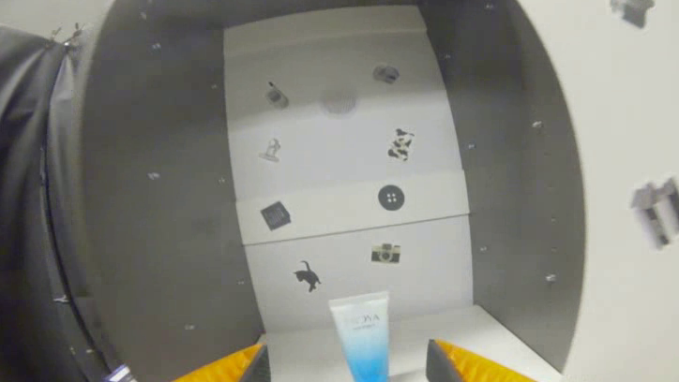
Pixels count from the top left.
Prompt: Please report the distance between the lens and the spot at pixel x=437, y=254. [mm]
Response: It's about 434 millimetres away.

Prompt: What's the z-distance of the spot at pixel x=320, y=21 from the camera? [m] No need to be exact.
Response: It's about 0.47 metres away.

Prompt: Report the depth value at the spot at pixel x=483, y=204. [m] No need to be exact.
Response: Maybe 0.37 metres.

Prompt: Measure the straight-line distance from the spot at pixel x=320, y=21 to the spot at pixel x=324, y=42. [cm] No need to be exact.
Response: Best guess: 6 centimetres.

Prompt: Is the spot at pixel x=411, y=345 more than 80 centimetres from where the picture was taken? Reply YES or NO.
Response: NO

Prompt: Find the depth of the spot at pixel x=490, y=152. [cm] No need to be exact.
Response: 33 centimetres from the camera.

